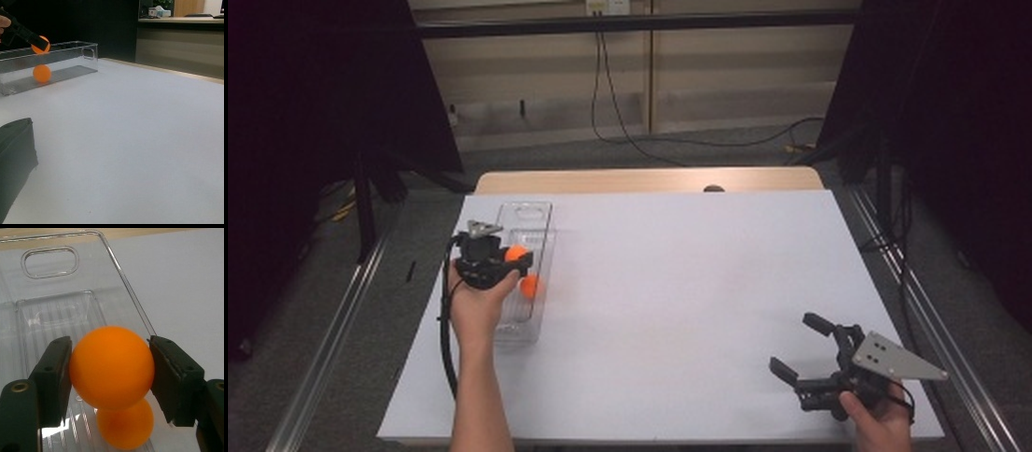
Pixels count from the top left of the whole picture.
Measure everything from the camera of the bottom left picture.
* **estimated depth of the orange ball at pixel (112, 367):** 0.077 metres
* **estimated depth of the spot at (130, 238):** 0.317 metres
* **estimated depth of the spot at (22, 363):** 0.183 metres
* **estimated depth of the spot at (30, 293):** 0.227 metres
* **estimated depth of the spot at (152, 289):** 0.262 metres
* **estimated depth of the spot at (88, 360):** 0.080 metres
